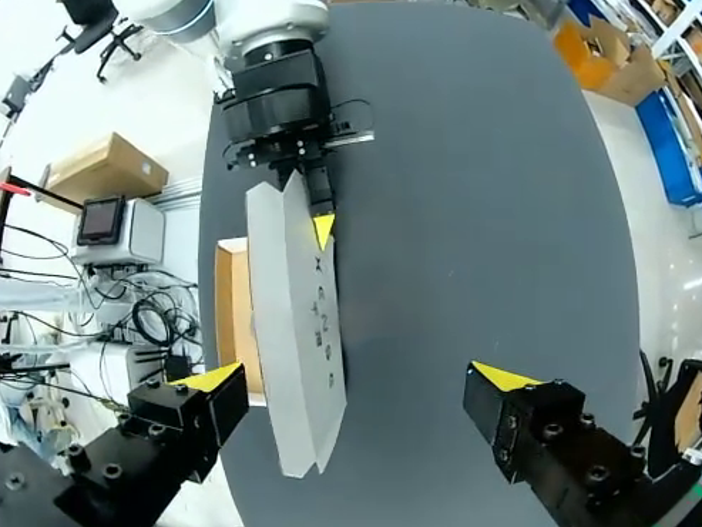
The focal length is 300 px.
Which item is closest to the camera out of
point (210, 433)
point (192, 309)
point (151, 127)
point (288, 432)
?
point (210, 433)

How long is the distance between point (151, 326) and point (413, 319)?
3.720 ft

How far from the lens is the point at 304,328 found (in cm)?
21.4

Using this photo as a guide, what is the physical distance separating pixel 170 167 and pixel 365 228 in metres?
1.337

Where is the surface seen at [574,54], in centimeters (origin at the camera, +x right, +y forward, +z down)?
(129.9, 105.6, -123.6)

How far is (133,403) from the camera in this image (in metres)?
0.066

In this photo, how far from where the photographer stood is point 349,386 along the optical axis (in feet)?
1.139

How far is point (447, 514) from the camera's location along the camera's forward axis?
1.007 ft

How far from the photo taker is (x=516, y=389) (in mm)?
78

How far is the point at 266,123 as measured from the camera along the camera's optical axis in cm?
17.1

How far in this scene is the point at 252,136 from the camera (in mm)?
178

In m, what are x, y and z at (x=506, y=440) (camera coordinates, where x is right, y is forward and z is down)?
(0.046, 0.070, 0.054)

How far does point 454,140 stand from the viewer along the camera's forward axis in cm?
38.9

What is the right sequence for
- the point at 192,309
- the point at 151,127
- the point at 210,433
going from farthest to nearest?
the point at 151,127 → the point at 192,309 → the point at 210,433

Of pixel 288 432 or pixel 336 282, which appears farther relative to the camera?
pixel 336 282

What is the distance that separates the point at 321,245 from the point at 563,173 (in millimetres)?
398

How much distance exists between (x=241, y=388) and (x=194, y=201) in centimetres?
127.2

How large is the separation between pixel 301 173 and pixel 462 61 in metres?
0.391

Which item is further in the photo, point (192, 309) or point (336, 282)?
point (192, 309)

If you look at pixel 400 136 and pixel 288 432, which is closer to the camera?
pixel 288 432

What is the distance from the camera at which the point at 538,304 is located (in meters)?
0.348

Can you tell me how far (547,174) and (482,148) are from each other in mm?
116

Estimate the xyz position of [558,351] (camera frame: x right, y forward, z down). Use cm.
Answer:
(29.2, 33.6, 12.4)
